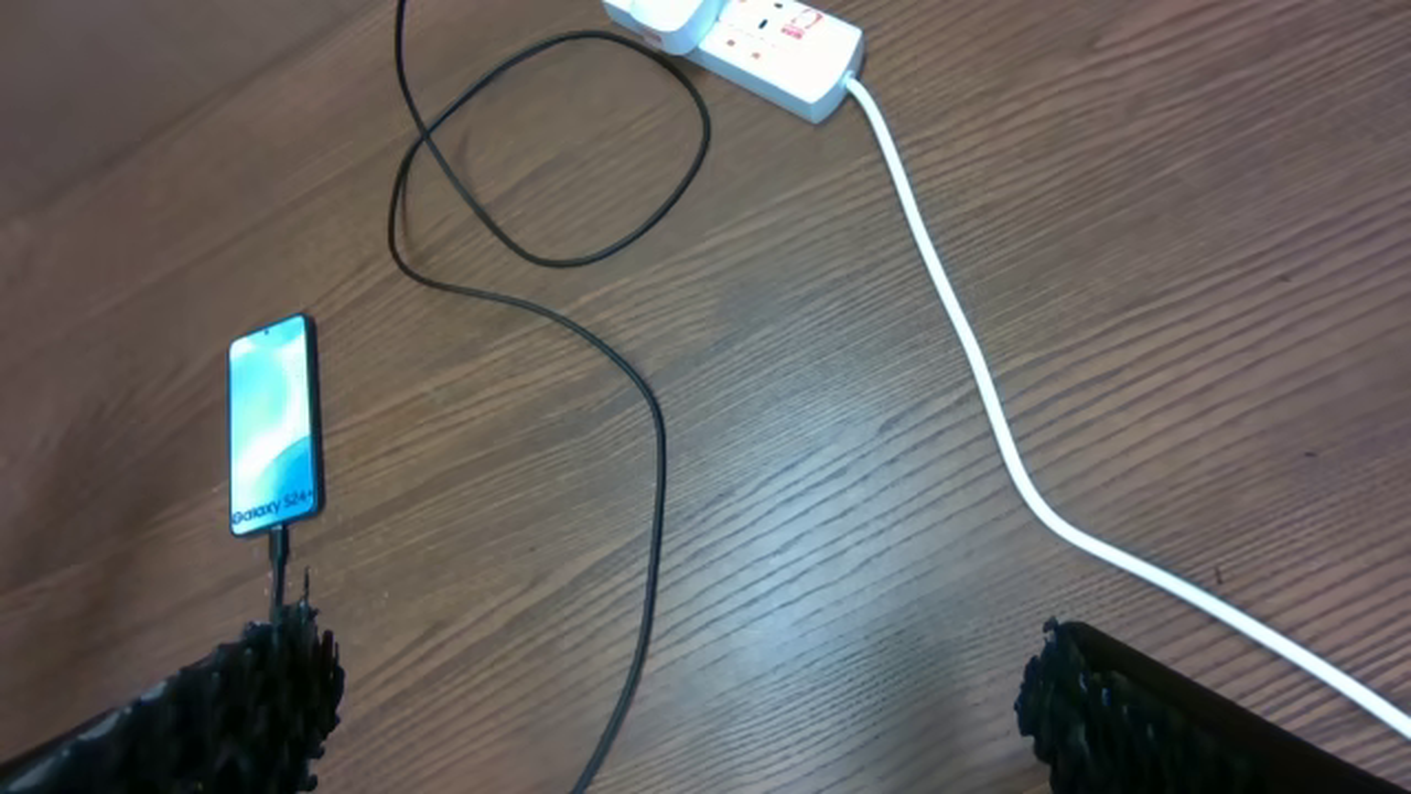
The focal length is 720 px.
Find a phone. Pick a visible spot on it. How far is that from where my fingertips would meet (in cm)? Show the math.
Where the fingertips would meet: at (697, 657), depth: about 9.5 cm
Phone: at (276, 475), depth: about 51.1 cm
Ahead = object depth - fingertip depth = 51.1 - 9.5 = 41.6 cm
Right of the fingertips: about -30.4 cm
Down from the fingertips: about 2.3 cm
Straight-line distance = sqrt(ahead^2 + right^2 + down^2) = sqrt(41.6^2 + (-30.4)^2 + 2.3^2) = 51.6 cm
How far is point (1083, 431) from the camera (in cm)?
38.3
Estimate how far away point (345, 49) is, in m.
0.63
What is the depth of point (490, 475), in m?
0.47
